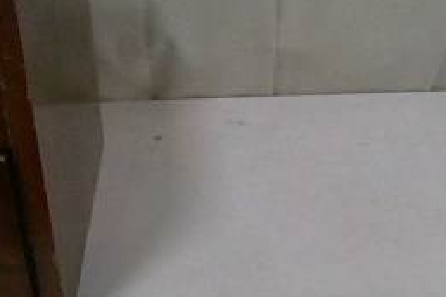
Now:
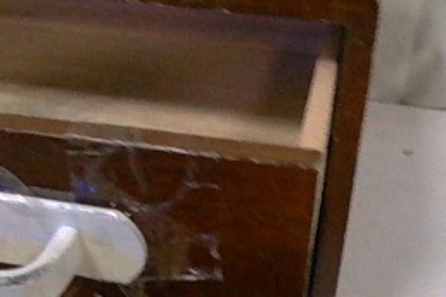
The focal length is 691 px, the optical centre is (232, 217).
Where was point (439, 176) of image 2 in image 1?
[188, 153]
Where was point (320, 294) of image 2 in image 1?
[39, 251]
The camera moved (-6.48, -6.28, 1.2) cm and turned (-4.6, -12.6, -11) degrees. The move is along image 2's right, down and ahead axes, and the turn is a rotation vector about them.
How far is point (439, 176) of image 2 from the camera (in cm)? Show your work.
Match in image 1: (188, 153)
Lens distortion: small
With the camera's turn undone = (188, 153) rotated by (4.6, 12.6, 11) degrees = (359, 103)
Disparity in x = 359 - 439 = -80 px
Pixels from centre = 359 - 232 = 127 px
Depth = (focal length * move right - pixels from centre * move ahead) / disparity = (691 * (-6.48) - 127 * 1.2) / (-80) = (-4477.68 - 152.4) / (-80) = -4630.08 / (-80) = 57.9 cm
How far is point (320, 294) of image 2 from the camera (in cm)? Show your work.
Match in image 1: (39, 251)
Lens distortion: small
With the camera's turn undone = (39, 251) rotated by (4.6, 12.6, 11) degrees = (197, 174)
Disparity in x = 197 - 320 = -123 px
Pixels from centre = 197 - 232 = -35 px
Depth = (focal length * move right - pixels from centre * move ahead) / disparity = (691 * (-6.48) - (-35) * 1.2) / (-123) = (-4477.68 - (-42)) / (-123) = -4435.68 / (-123) = 36.1 cm
